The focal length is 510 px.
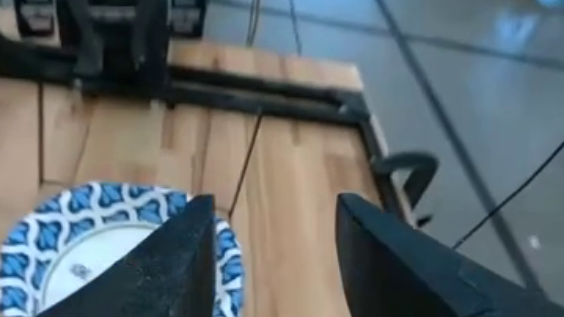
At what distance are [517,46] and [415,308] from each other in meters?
3.69

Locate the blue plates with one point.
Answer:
(88, 239)

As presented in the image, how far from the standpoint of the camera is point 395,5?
3.37 meters

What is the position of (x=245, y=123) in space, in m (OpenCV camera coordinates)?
(-0.053, -0.051, 0.733)

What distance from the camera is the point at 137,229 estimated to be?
0.45 meters

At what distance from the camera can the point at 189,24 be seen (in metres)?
0.51

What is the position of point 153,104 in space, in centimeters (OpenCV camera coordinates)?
(-18.3, -7.7, 70.9)

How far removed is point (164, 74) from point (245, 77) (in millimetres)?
129

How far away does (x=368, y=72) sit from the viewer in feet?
8.69

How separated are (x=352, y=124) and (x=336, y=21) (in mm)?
2332

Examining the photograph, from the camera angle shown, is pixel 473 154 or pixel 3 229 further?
pixel 473 154

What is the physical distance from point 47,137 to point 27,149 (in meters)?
0.03

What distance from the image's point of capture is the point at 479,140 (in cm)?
245.6

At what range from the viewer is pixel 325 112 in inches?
30.85

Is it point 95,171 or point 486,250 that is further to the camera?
point 486,250

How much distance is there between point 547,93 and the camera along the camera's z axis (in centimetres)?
299.0

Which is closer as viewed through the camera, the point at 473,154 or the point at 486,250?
the point at 486,250

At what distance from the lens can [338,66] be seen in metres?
0.90
